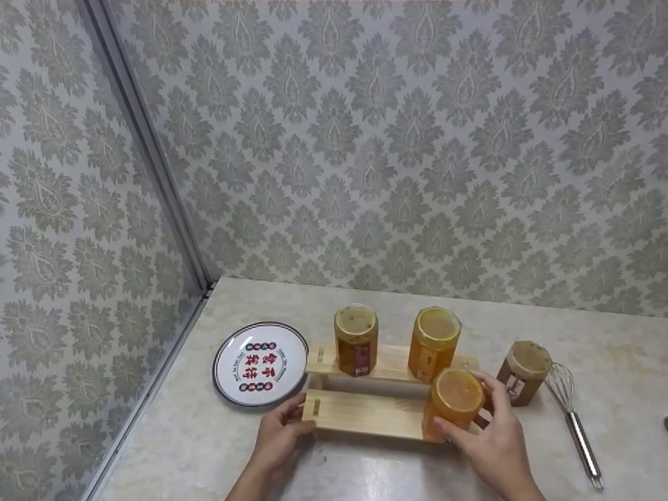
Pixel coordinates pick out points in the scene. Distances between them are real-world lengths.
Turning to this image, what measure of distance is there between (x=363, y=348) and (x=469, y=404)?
163 mm

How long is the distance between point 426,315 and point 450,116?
0.326 m

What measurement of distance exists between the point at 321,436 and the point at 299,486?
86mm

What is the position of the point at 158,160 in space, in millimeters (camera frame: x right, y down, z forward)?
(-359, -185, 747)

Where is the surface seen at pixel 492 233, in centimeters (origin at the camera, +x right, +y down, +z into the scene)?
(32.1, -3.4, 74.7)

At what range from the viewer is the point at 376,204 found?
745mm

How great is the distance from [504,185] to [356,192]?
0.894 feet

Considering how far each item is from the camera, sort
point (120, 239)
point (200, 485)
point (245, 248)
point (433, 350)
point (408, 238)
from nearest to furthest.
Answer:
point (433, 350) → point (200, 485) → point (120, 239) → point (408, 238) → point (245, 248)

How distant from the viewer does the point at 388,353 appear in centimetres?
65.7

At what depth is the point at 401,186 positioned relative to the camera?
0.709m

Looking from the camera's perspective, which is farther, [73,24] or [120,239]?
[120,239]

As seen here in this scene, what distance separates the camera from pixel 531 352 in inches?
25.15

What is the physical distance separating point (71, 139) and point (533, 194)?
2.588 feet

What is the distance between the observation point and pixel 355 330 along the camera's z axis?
21.65 inches

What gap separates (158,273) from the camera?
814 mm

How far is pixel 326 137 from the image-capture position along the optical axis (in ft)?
2.195

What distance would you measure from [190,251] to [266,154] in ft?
1.148

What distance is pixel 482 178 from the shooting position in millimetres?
670

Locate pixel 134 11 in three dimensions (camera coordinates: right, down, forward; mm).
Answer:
(-318, -380, 582)

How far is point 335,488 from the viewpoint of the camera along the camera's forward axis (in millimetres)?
596

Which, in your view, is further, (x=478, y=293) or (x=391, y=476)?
(x=478, y=293)

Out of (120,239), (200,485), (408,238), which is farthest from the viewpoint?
(408,238)

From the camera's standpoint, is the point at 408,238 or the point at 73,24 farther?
the point at 408,238
